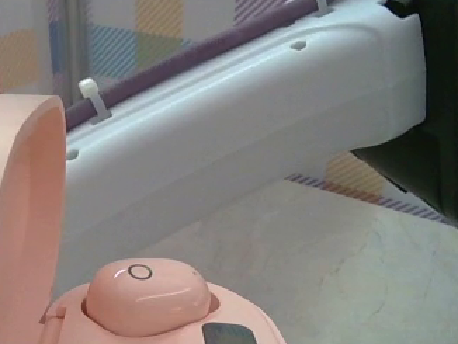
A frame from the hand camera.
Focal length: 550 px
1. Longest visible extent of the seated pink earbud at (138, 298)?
~2.1 cm
